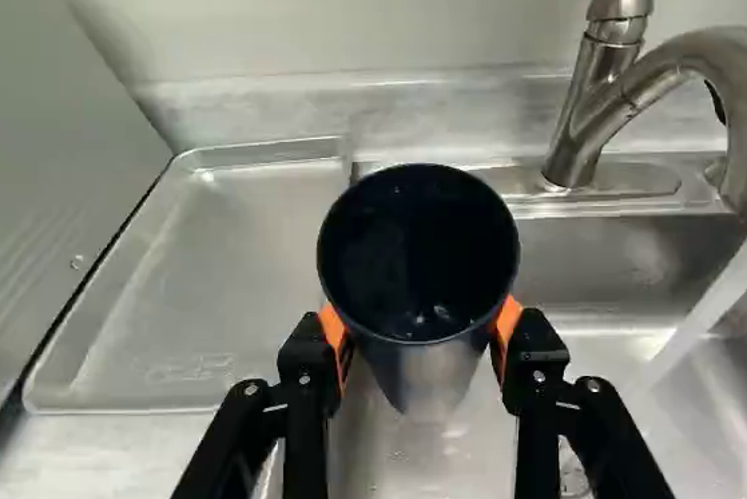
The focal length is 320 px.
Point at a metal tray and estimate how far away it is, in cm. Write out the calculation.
Location: (187, 309)
Edges: (128, 410), (309, 139)
Apparent span = √((309 − 128)² + (410 − 139)²) = 326 px
Actual span ≈ 32.6 cm
Distance = focal length × actual span / apparent span = 320 × 32.6 / 326 = 32.0 cm
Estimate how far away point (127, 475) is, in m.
0.218
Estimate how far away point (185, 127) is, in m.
0.409
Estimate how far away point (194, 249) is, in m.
0.347
